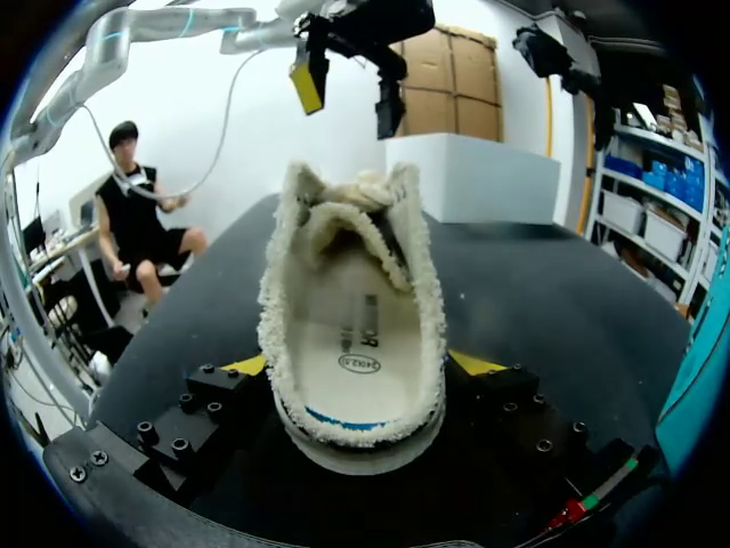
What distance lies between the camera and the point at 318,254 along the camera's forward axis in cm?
14.2

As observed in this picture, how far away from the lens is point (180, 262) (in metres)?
1.136

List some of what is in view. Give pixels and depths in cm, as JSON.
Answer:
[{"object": "shoe", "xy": [355, 309], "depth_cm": 12.0}, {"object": "white insole", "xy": [356, 348], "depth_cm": 10.0}]

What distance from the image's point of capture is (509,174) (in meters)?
0.338

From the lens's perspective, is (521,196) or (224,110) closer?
(521,196)

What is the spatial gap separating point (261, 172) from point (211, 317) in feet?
4.930

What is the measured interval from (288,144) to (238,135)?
0.356 m

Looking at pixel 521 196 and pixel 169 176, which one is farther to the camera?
pixel 169 176

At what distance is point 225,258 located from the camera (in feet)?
0.855

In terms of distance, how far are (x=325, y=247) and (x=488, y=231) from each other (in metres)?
0.295

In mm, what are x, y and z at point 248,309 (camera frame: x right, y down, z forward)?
(-92, 31, 173)

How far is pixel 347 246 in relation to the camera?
0.151 meters

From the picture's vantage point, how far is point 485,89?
3.717 feet

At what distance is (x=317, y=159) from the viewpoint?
4.571ft

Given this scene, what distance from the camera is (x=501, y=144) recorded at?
312 millimetres

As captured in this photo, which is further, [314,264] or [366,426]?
[314,264]

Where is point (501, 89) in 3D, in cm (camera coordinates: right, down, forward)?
(95.9, -126.4, 113.0)

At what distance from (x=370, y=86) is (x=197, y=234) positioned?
136.9 cm
